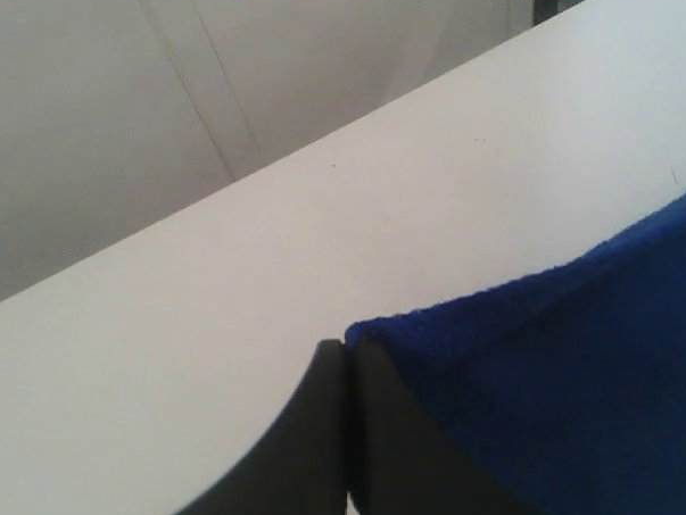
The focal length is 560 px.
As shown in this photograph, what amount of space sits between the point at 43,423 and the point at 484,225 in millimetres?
331

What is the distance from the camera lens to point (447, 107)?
489 mm

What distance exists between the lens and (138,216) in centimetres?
80.2

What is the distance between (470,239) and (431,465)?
1.099 feet

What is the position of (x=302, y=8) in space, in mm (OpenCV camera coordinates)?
(-55, -337, 748)

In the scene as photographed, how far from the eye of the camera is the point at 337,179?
463 millimetres

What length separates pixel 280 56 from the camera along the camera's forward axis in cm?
77.1

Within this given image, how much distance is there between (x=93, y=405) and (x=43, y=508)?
0.07m

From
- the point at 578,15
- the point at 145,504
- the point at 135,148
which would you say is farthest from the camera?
the point at 135,148

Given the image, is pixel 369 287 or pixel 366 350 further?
pixel 369 287

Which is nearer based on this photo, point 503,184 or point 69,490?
point 69,490

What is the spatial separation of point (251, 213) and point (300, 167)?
0.198 feet

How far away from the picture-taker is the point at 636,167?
402 millimetres

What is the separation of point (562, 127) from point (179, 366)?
0.34 meters

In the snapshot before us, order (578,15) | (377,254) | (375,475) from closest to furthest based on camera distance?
1. (375,475)
2. (377,254)
3. (578,15)

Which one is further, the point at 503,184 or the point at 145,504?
the point at 503,184

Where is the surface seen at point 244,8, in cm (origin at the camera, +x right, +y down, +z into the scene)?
(-12.6, -31.7, 70.3)

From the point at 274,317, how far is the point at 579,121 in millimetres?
284

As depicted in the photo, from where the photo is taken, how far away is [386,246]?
40.9cm

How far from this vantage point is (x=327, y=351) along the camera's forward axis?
4.35 inches

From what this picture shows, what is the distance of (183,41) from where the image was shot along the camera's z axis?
69.1 cm

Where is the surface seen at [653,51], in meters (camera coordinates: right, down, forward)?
(0.266, -0.176, 0.477)

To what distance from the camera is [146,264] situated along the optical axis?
1.480ft
